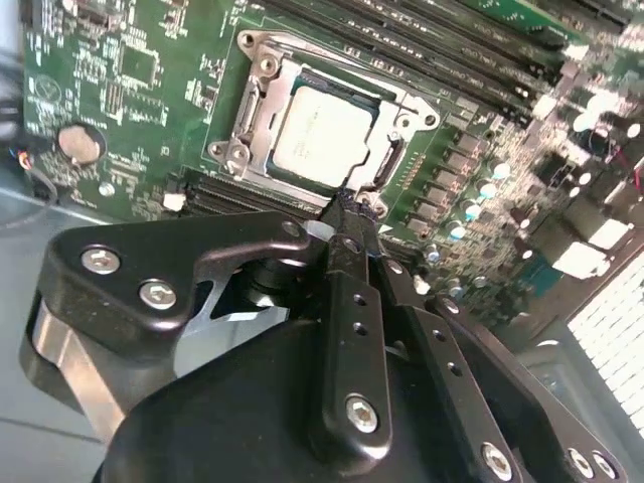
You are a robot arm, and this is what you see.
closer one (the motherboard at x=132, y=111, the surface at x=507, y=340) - The motherboard at x=132, y=111.
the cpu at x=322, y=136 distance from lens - 19.4 cm.
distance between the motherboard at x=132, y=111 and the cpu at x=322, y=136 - 9.6 cm.
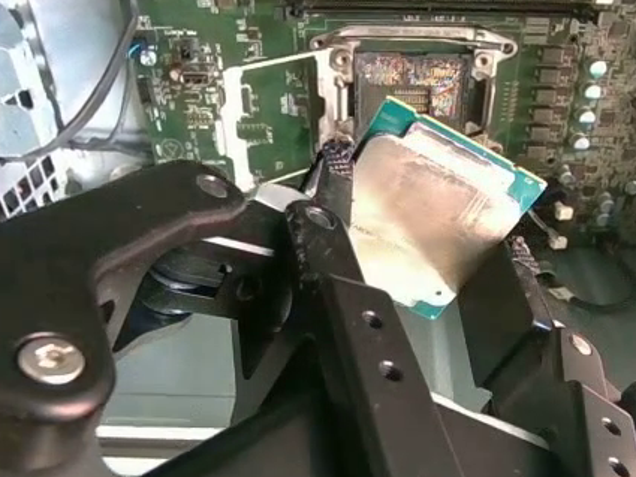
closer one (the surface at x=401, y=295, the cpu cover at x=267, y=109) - The surface at x=401, y=295.
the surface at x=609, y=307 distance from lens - 30.3 cm.
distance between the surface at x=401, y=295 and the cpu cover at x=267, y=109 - 19.1 cm.
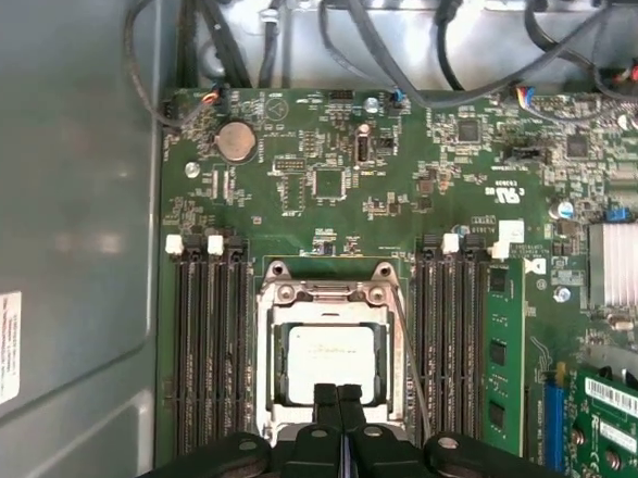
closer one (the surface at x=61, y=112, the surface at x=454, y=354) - The surface at x=61, y=112.
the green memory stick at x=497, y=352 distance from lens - 20.6 cm.
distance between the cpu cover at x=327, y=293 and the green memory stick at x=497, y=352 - 8.6 cm.
